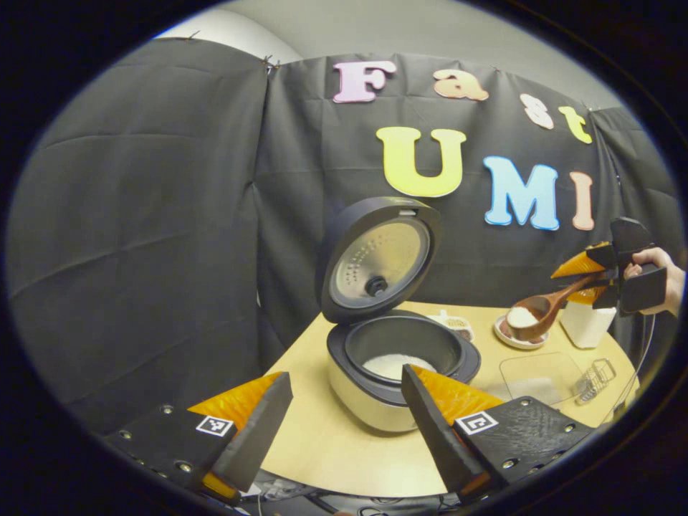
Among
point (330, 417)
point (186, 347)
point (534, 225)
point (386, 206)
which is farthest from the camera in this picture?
point (534, 225)

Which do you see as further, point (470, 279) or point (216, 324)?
point (470, 279)

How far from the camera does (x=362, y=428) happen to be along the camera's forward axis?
31.1 cm

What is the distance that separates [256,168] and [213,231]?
0.402 m

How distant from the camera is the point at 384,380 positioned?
285 millimetres

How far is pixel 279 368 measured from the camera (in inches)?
19.15

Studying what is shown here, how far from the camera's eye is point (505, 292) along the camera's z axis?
80.7 centimetres

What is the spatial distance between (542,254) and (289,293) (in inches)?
46.66

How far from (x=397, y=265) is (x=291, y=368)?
38.0cm

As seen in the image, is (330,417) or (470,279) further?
(470,279)

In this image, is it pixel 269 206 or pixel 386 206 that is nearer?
pixel 386 206

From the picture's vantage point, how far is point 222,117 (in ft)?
2.294

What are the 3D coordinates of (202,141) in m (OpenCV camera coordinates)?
(-0.547, -0.516, 0.650)

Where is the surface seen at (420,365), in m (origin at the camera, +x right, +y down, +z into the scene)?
(0.167, 0.265, 0.429)

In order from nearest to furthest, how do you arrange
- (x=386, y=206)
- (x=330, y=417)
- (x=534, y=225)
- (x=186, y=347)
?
(x=386, y=206)
(x=330, y=417)
(x=186, y=347)
(x=534, y=225)

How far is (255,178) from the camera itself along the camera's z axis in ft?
3.053

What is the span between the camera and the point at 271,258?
99.7cm

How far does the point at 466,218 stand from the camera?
0.784 metres

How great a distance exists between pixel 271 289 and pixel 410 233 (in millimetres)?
828

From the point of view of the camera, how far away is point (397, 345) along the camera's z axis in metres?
0.467

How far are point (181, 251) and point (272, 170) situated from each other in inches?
21.46

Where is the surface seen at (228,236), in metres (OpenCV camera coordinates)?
(-0.453, -0.097, 0.818)

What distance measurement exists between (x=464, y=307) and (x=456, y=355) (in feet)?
1.827
